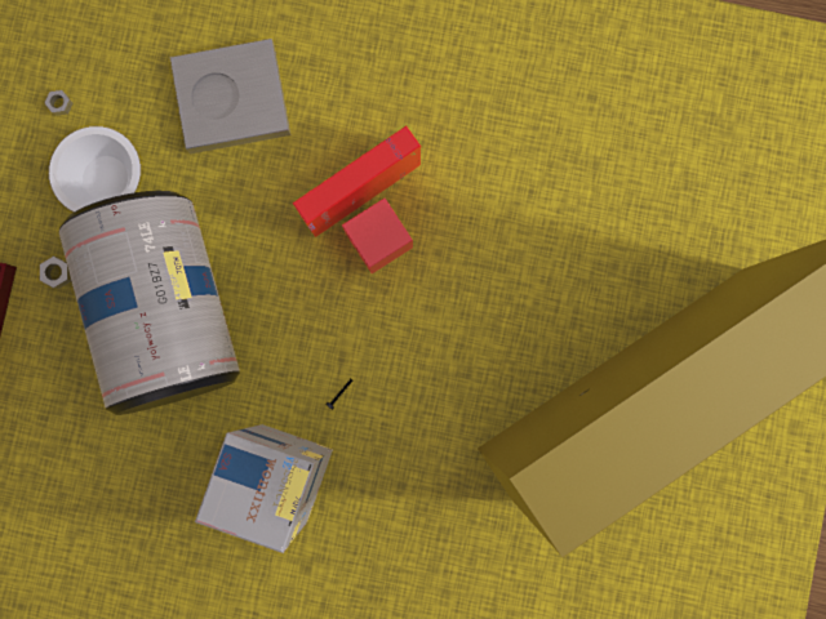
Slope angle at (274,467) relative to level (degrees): 0°
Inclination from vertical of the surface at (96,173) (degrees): 90°
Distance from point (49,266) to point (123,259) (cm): 9.5 centimetres
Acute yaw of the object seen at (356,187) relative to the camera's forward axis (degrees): 54°
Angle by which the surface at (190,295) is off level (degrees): 49°
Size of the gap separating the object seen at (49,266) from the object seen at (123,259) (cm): 2.0 centimetres
